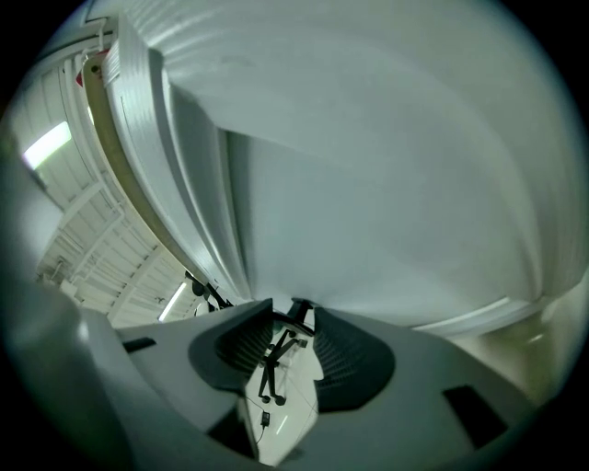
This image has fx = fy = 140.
depth reading for pixel x=196, y=286 - 104.0 cm
depth reading for pixel x=292, y=336 - 98.3 cm
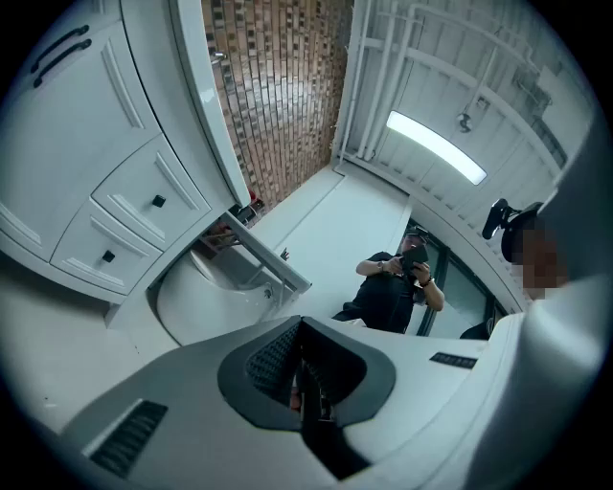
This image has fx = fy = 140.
depth reading for pixel x=262, y=115 - 74.7 cm
depth reading for pixel x=239, y=252 - 110.5 cm
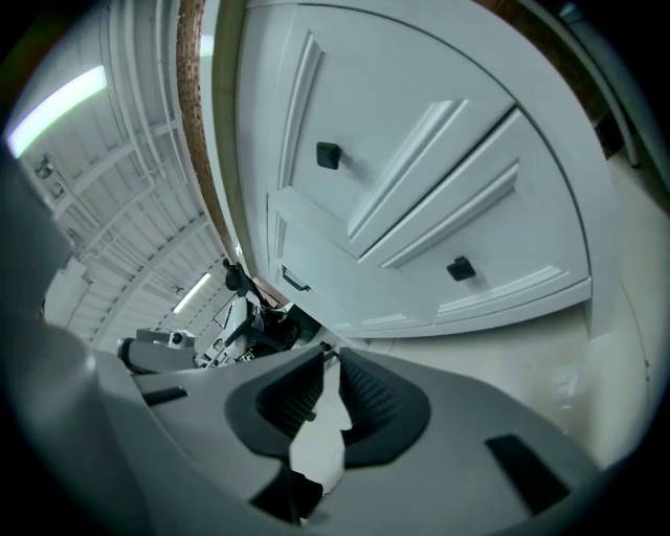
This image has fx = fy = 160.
depth reading for pixel x=322, y=159 - 16.4 cm
depth reading for pixel x=422, y=209 - 15.6 cm
